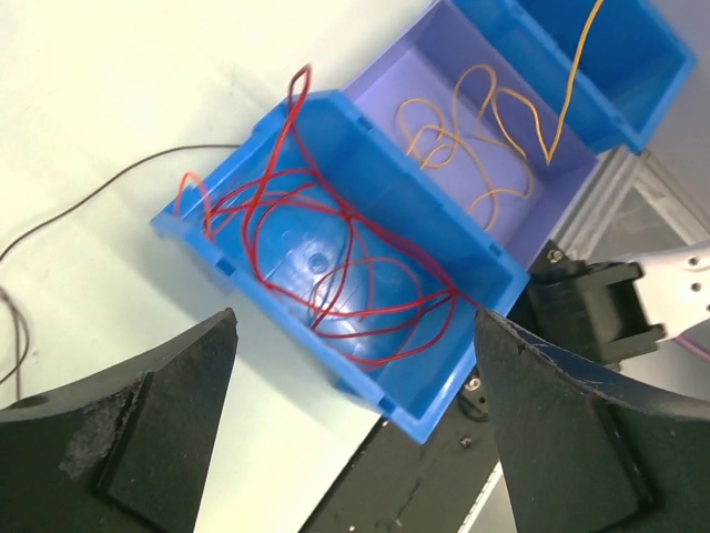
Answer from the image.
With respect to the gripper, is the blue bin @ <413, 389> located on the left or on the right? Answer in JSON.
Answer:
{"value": "right"}
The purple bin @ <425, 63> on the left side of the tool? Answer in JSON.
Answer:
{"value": false}
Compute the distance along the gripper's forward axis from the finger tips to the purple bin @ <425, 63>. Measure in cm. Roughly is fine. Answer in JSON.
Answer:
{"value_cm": 39}
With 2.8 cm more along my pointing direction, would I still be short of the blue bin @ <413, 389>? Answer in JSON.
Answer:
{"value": true}
